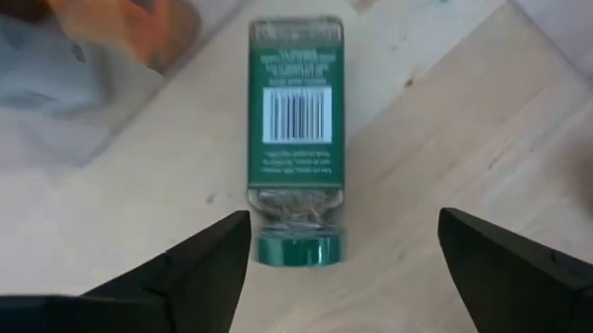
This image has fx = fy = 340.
Q: Sideways adjustment for the green-lidded spice jar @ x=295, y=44? Use millimeters. Answer in a sentence.
A: That's 17 mm left.
Q: Along the tool's pointing axis, how far past the tip is the green-lidded spice jar? Use millimeters. Tell me briefly.
A: 45 mm ahead.
Q: Going by the picture from the wrist, should the gripper shift up or shift down to point at the green-lidded spice jar? Answer in a sentence.
A: Move the hand up.
